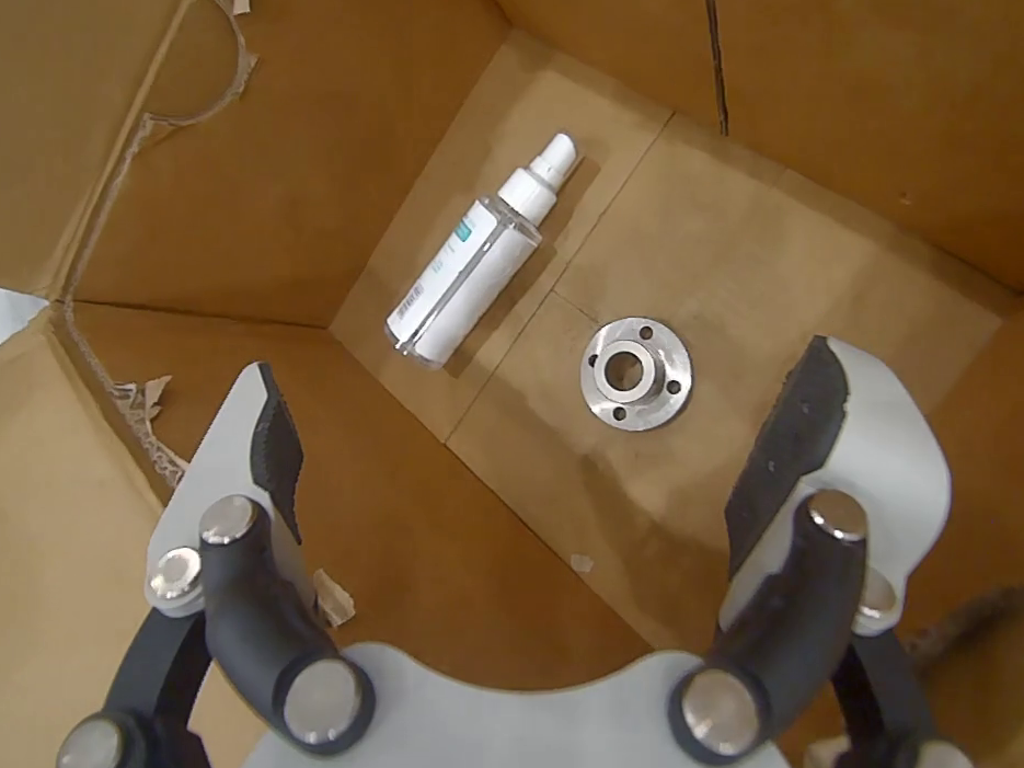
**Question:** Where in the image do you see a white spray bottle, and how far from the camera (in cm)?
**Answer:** (x=486, y=265), 26.1 centimeters

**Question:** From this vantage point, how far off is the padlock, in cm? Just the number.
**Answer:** can't see any padlock

